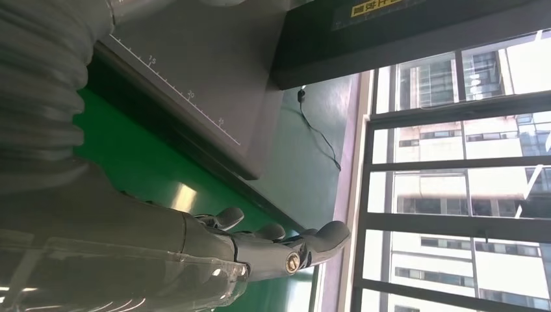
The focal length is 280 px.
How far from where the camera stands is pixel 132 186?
331 mm
